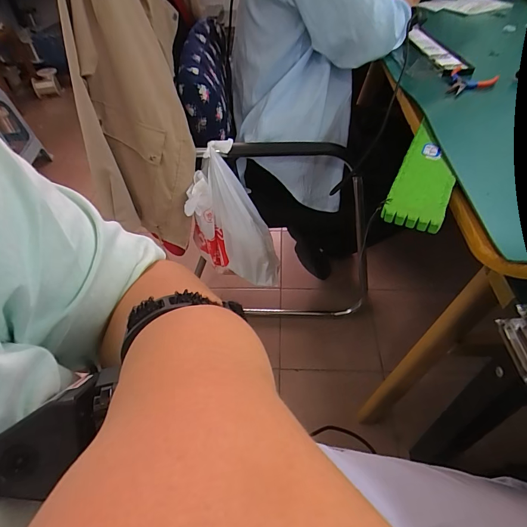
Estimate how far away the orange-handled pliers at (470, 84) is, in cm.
56.4
